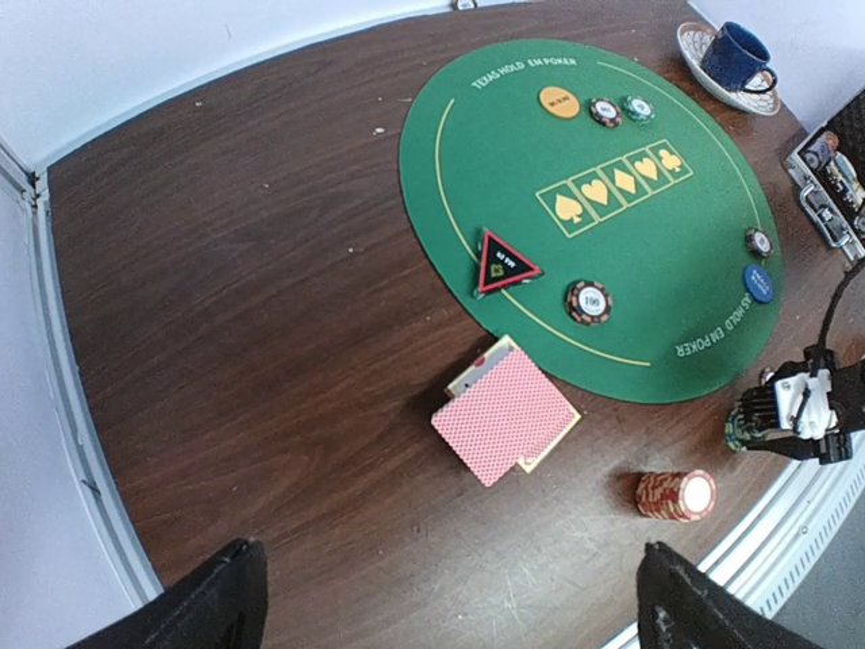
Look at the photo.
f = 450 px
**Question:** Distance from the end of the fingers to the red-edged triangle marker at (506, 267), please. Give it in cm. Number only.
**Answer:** 32.0

